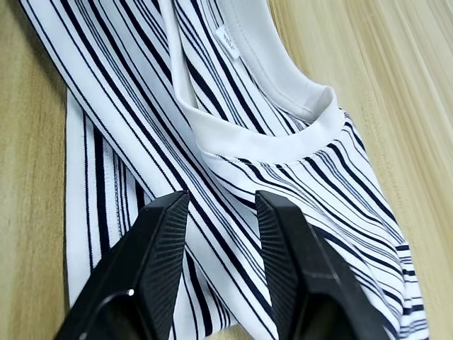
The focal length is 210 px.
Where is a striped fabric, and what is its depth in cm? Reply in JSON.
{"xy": [134, 150], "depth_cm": 11.7}
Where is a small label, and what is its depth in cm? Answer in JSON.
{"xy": [222, 35], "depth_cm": 15.5}
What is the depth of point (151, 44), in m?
0.13
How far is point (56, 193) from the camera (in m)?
0.10
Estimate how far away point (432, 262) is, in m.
0.18
